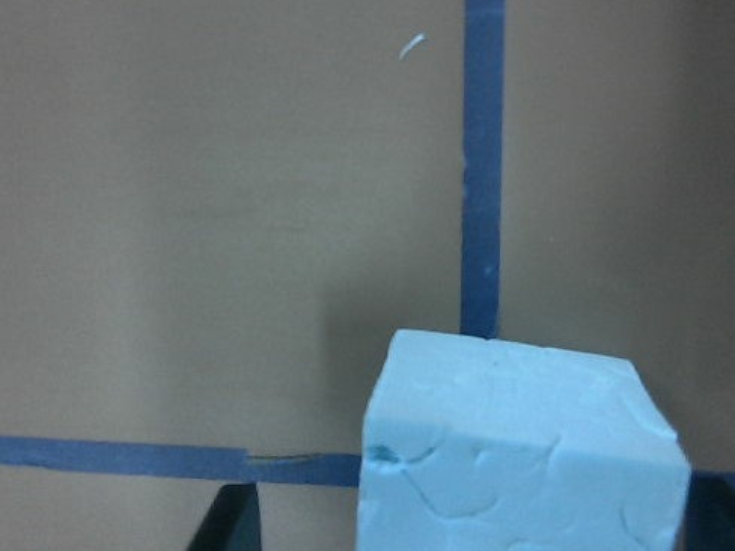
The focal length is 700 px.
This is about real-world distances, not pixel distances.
Q: How much distance lies between pixel x=640, y=282 and pixel x=189, y=179, point to point? Roughly is fine.
A: 5 in.
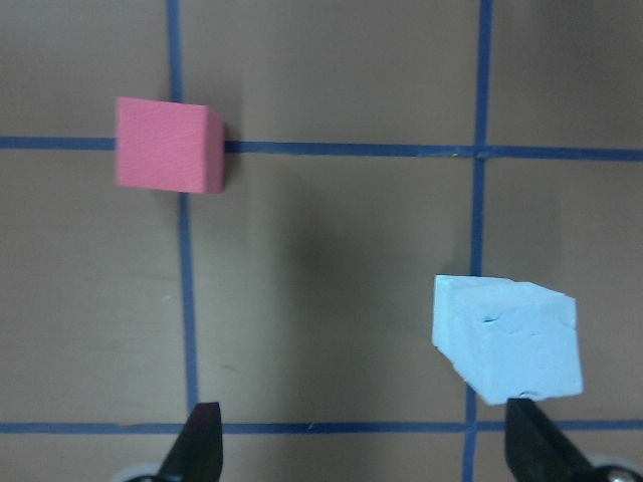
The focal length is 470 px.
Q: How much distance lies between pixel x=576, y=161 and pixel x=426, y=86, point to point? Roughly is fine.
A: 6 in.
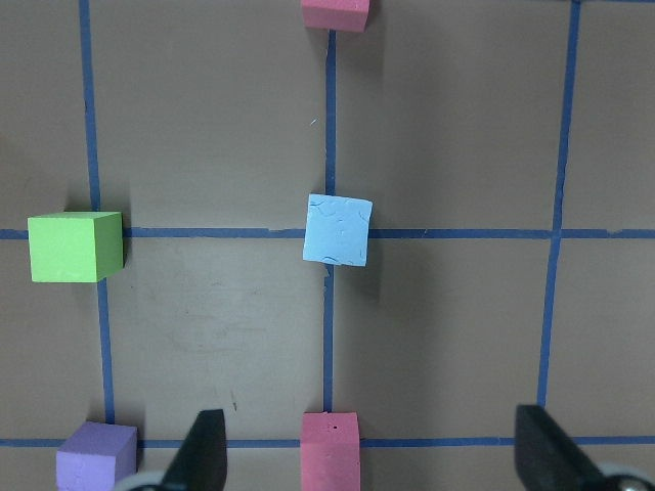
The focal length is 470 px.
Q: How much distance lies between pixel x=616, y=115 and pixel x=51, y=270, point to point? Roughly is fine.
A: 23 in.
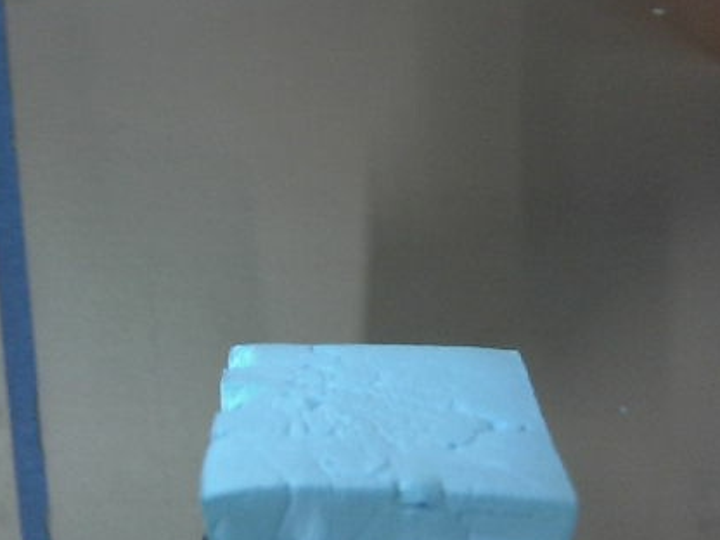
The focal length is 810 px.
Q: How much distance lies between pixel x=102, y=212 and pixel x=366, y=199, point to point? Roughly is fine.
A: 3 in.
